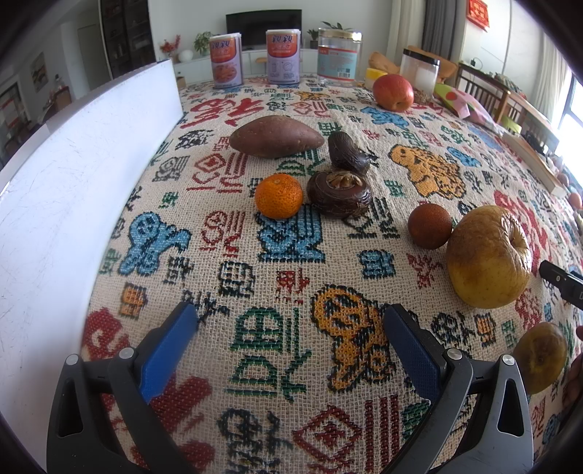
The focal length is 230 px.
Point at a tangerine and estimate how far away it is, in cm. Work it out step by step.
Location: (278, 194)
Opposite edges: (255, 198), (303, 193)
Size in pixels = √((303 − 255)² + (198 − 193)²) = 48 px
True size ≈ 3.1 cm
Distance from the camera = focal length × true size / size in pixels = 230 × 3.1 / 48 = 14.9 cm
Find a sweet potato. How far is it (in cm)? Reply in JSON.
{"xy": [272, 135], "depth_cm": 17.2}
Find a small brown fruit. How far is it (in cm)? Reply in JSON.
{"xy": [430, 221], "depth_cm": 12.1}
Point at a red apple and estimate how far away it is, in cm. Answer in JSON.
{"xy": [391, 89], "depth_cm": 25.7}
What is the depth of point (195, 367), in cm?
9.4
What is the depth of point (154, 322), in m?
0.107
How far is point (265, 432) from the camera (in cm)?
7.6
